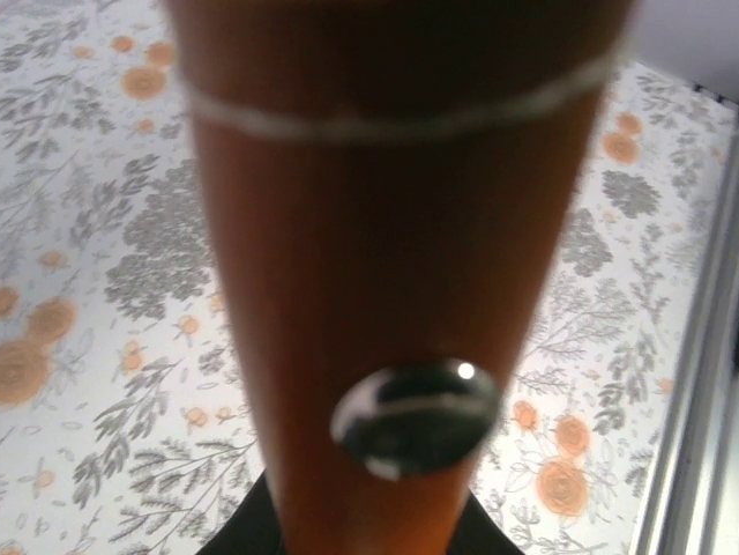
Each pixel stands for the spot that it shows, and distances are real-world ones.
- how far apart the spot at pixel (629, 333) and the spot at pixel (505, 430)
- Roughly 15.2 centimeters.
- Straight-line distance, the spot at pixel (51, 427) to the spot at pixel (79, 263)?
- Close to 12.3 centimeters.
- Which one is more in the foreground, the spot at pixel (80, 427) or the spot at pixel (505, 430)?
- Looks like the spot at pixel (80, 427).
- Tell me how far into the scene the spot at pixel (51, 427) sits, measured from the camera.
- That's 32.6 centimeters.
